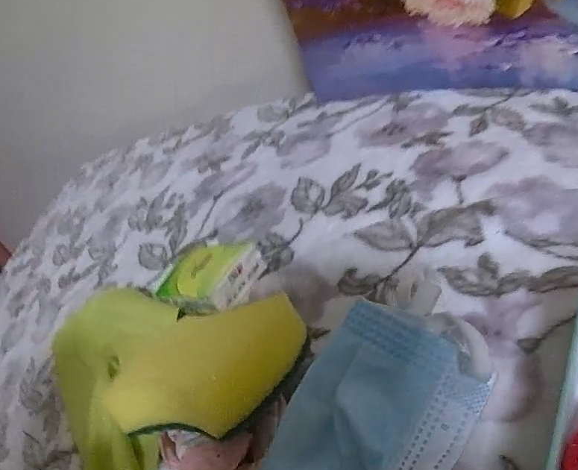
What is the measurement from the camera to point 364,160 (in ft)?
1.141

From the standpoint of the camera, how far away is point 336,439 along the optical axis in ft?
0.394

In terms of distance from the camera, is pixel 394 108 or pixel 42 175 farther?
pixel 42 175

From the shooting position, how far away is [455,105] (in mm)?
358

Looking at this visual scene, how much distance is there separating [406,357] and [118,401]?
6.25 inches

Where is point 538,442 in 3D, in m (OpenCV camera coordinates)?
(0.100, 0.080, 0.150)

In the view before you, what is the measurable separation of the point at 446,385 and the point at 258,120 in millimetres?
425

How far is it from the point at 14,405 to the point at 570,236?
46.3 cm

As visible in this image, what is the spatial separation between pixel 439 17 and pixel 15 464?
0.505m

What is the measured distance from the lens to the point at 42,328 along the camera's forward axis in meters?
0.424

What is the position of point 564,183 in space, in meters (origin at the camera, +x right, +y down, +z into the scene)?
(0.163, -0.042, 0.246)

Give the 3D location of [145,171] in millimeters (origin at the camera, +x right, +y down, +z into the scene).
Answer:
(-180, -87, 557)

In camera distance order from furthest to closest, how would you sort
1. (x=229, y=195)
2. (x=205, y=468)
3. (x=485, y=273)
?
(x=229, y=195)
(x=485, y=273)
(x=205, y=468)

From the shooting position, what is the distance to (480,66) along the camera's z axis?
0.355 metres

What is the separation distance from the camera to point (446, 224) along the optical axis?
10.09 inches

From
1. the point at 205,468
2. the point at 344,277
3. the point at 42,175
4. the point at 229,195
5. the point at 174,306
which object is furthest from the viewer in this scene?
the point at 42,175

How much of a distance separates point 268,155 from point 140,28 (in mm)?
320

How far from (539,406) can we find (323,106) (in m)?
0.363

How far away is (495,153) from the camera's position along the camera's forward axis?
29.1 centimetres

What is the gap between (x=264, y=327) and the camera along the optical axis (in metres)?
0.205

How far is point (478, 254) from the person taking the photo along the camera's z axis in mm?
233

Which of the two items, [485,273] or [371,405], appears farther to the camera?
[485,273]

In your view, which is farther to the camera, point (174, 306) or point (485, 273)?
point (174, 306)
